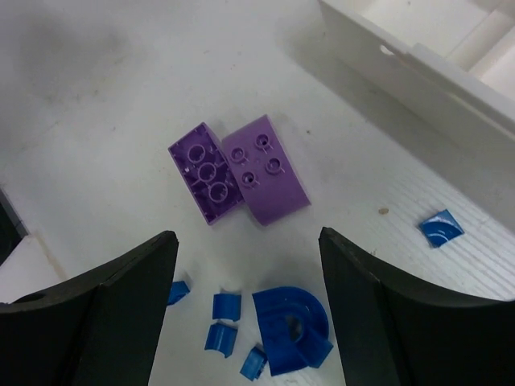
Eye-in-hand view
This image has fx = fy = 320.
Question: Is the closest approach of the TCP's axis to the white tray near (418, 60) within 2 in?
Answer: No.

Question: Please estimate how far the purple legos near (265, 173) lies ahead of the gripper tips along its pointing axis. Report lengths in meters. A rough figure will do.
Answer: ~0.04 m.

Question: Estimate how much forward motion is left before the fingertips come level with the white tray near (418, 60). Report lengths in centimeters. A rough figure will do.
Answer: ~5 cm.

